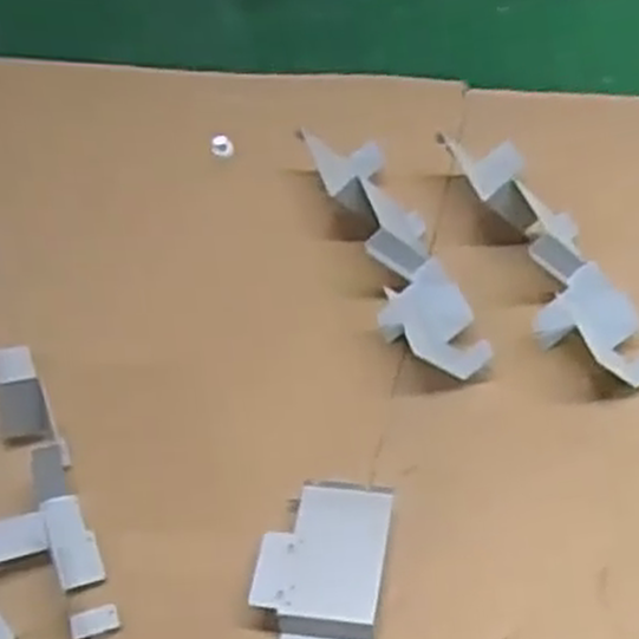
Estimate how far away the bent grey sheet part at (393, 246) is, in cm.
88.4
